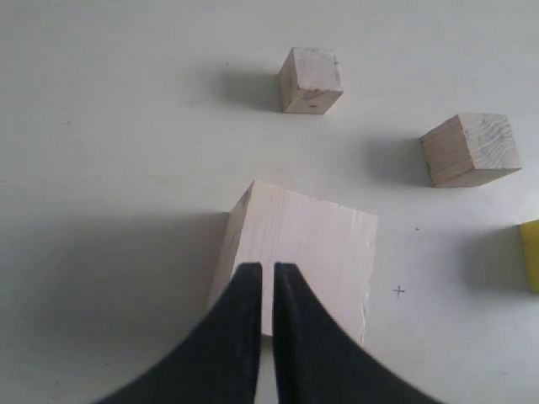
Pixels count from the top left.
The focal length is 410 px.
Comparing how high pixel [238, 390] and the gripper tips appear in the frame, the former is lower.
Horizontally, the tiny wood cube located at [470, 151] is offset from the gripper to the right.
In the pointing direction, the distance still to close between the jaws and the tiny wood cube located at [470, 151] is 8.5 in.
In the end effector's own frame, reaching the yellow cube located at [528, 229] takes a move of 9.0 in right, 3.8 in down and 9.1 in forward.
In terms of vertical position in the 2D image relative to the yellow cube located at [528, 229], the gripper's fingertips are further down.
